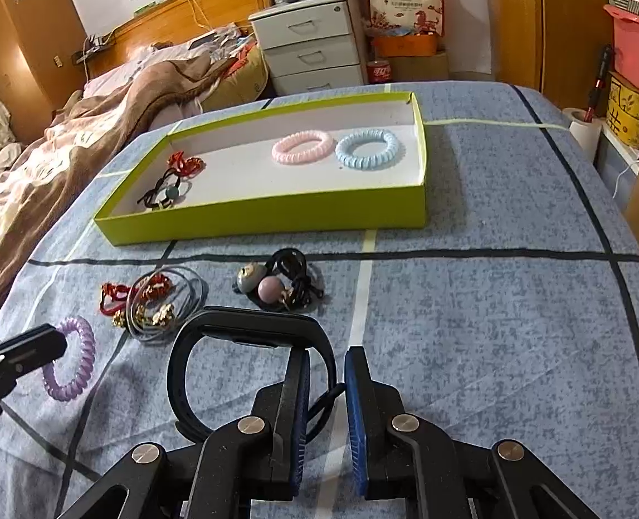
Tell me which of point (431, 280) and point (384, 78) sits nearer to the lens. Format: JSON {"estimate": "point (431, 280)"}
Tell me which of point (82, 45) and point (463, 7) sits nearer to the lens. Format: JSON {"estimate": "point (463, 7)"}
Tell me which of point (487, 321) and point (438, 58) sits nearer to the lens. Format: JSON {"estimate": "point (487, 321)"}
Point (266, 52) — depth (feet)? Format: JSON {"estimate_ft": 4}
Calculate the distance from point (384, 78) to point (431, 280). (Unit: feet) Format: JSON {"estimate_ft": 5}
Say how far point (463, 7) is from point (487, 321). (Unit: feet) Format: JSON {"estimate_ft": 6}
